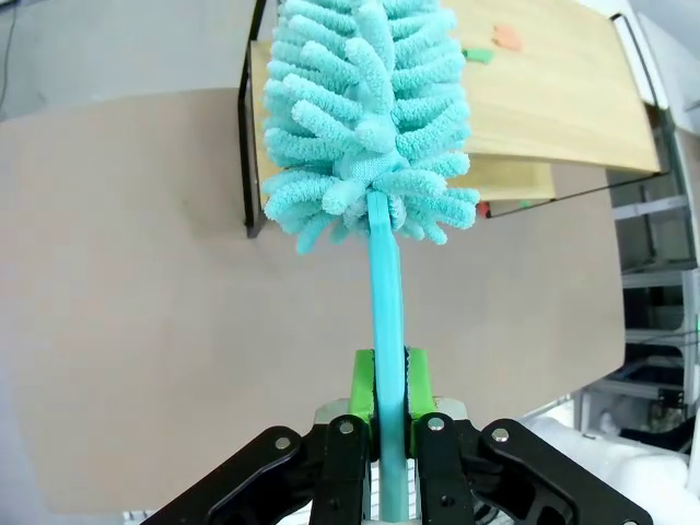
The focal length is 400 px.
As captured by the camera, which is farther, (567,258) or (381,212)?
(567,258)

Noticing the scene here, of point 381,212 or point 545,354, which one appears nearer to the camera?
point 381,212

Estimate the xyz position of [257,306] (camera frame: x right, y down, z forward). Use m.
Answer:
(-0.127, 0.051, 0.524)

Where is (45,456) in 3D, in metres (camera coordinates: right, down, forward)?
(-0.441, 0.271, 0.401)

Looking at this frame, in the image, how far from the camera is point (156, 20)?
3.973 ft

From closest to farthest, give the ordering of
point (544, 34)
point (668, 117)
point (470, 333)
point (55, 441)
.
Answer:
point (544, 34) → point (55, 441) → point (470, 333) → point (668, 117)

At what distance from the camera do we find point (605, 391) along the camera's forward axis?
5.735ft

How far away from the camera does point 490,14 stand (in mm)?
274

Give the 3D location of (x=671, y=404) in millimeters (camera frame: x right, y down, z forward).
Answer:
(1460, 619, 1310)

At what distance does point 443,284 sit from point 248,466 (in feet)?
1.844

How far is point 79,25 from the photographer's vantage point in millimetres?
1093

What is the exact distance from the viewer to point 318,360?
0.547m

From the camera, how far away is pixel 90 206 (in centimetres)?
45.4

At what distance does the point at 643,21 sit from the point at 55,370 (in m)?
2.301

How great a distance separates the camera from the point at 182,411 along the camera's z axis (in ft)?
1.574

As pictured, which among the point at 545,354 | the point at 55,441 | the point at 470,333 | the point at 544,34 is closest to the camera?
the point at 544,34

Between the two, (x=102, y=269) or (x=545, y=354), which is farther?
(x=545, y=354)

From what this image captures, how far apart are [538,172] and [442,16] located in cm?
44.8

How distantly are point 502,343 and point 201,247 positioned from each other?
0.513 m

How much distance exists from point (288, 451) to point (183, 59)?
5.083ft

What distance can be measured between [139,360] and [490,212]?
23.66 inches

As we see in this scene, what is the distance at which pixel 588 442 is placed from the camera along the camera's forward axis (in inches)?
27.07

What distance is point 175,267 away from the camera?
491mm
